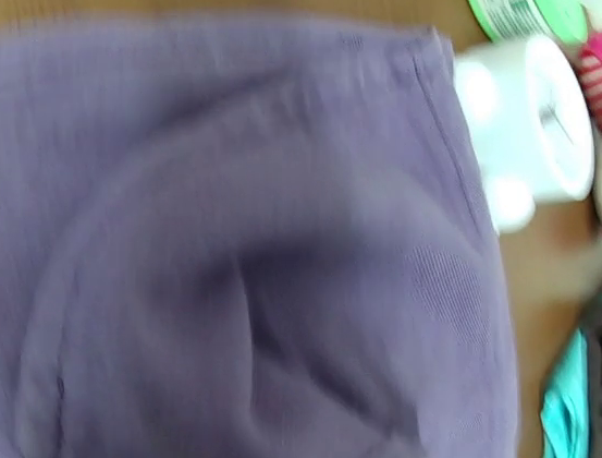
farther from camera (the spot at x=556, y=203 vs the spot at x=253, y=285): the spot at x=556, y=203
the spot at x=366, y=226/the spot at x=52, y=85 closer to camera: the spot at x=52, y=85
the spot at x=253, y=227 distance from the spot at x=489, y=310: 11.9 cm
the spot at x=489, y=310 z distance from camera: 18.6 cm
